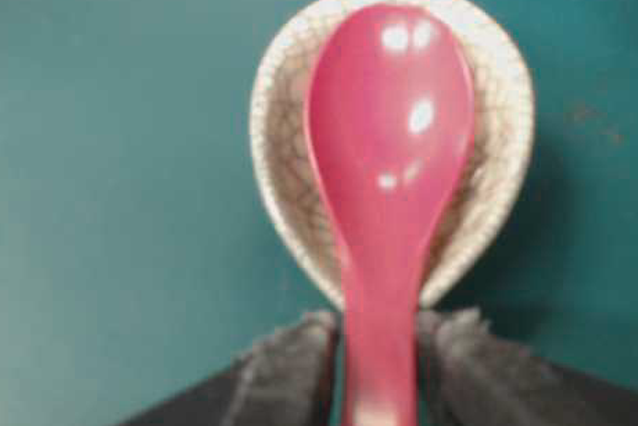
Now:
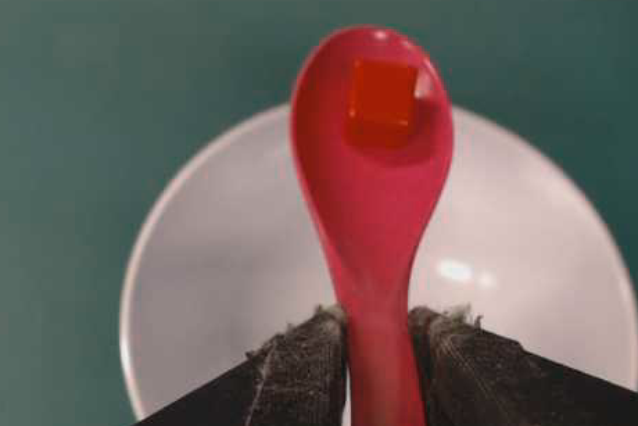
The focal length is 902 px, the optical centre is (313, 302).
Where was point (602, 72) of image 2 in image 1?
out of view
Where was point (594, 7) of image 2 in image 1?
out of view
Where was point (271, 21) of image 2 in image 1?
out of view
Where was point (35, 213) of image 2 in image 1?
out of view
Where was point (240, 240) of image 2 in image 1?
out of view
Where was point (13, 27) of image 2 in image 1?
out of view
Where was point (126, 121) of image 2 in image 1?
out of view
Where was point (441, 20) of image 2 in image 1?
out of view
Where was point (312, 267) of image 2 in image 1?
out of view
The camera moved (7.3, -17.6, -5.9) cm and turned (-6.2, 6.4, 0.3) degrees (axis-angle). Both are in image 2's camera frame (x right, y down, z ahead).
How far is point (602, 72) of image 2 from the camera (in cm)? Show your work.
Same point in image 1: out of view, so can't triangulate
Depth ≈ 38.4 cm
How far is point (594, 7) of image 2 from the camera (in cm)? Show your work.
Same point in image 1: out of view, so can't triangulate
Depth ≈ 39.6 cm
